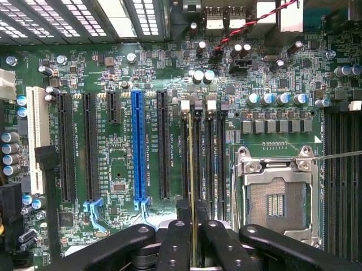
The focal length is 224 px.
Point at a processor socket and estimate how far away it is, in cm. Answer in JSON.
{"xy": [275, 197], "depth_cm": 19.2}
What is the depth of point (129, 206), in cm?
19.3
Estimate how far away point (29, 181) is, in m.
0.188
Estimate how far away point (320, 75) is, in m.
0.192
